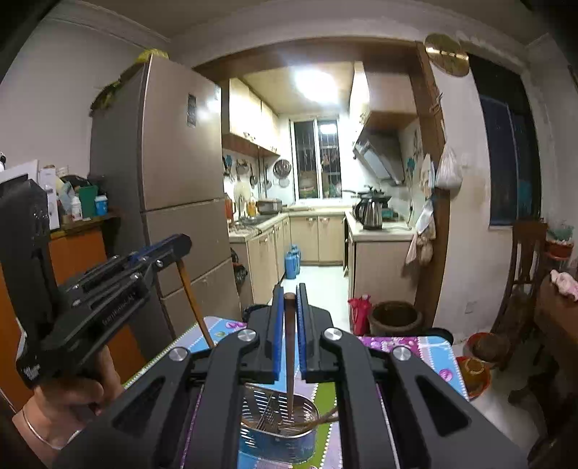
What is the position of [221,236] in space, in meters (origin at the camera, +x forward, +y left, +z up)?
(1.198, 0.383, 0.010)

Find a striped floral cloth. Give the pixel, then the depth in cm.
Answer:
[435, 359], 40.6 cm

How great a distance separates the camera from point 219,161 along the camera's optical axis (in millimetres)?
1152

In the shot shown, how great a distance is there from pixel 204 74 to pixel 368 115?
128.5 cm

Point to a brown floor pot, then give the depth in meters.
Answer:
[396, 318], 1.458 meters

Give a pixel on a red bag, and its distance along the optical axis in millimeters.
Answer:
(359, 314), 1532 millimeters

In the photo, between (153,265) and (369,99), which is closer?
(153,265)

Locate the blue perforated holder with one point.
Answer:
[278, 429]

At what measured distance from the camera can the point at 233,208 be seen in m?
2.53

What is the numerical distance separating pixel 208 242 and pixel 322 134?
2.90 meters

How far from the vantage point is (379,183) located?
2779 mm

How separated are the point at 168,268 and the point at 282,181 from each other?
2.81 m

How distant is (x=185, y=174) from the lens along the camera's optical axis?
0.90m

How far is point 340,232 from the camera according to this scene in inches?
116.46

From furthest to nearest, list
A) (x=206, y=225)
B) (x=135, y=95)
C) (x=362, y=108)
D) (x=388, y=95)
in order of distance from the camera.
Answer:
1. (x=362, y=108)
2. (x=388, y=95)
3. (x=206, y=225)
4. (x=135, y=95)

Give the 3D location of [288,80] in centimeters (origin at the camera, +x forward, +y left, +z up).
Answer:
(198.9, 1.7, 173.4)

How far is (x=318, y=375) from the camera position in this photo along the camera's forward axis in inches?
2.58

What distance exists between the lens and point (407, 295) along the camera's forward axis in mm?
1534

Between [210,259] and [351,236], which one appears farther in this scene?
[351,236]

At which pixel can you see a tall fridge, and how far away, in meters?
(173,180), 0.830 meters

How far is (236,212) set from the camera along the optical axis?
2587mm

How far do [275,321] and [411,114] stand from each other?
171.7 cm
